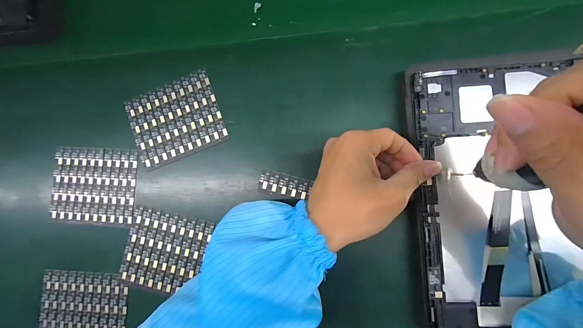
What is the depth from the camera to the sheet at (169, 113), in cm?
28.1
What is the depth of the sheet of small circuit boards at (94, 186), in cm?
29.0
